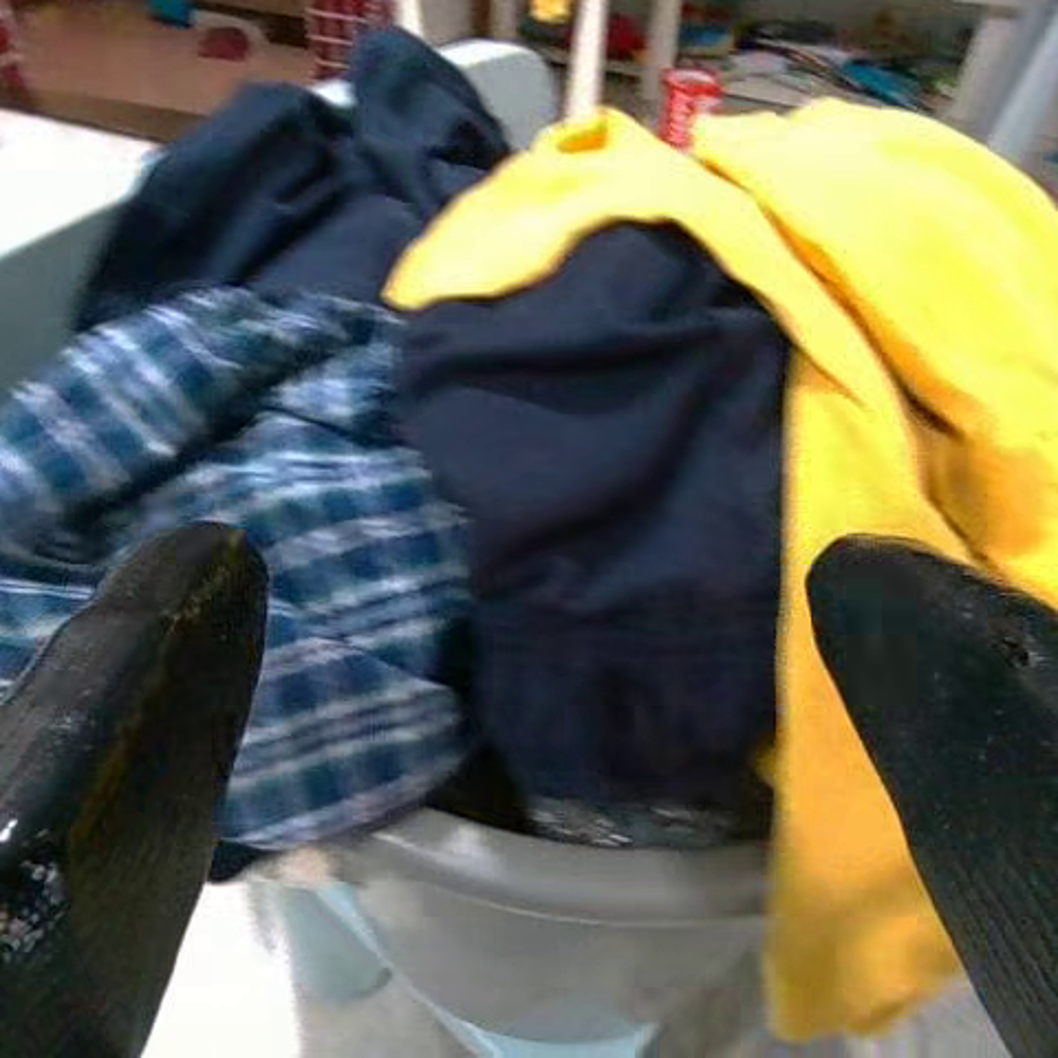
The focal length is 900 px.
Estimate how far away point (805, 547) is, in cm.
20.6
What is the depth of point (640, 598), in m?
0.201
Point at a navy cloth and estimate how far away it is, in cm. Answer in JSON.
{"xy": [594, 408], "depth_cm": 20.4}
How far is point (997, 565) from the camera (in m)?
0.220
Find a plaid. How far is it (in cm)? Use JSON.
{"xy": [221, 406], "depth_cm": 22.2}
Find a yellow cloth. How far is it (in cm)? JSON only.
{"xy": [962, 417], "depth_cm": 22.3}
